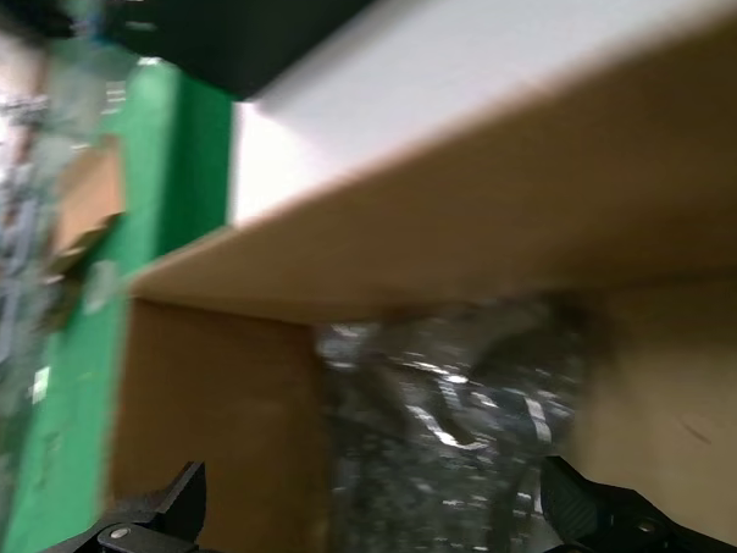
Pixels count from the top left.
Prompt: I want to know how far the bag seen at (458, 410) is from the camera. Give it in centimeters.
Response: 25.6 centimeters

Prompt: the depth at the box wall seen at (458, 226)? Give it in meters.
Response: 0.161 meters

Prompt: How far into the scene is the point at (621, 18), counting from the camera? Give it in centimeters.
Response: 25.6 centimeters

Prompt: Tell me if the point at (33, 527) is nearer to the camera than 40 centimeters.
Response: no

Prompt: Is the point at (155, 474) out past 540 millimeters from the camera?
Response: no

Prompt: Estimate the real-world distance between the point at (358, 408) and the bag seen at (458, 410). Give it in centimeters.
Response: 6.8 centimeters

